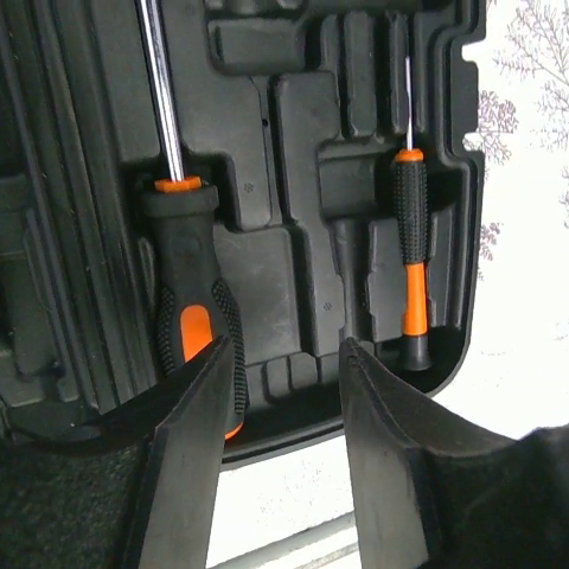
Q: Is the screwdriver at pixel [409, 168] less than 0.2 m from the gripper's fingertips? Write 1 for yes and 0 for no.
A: 1
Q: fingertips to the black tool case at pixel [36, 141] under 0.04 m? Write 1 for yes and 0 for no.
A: 0
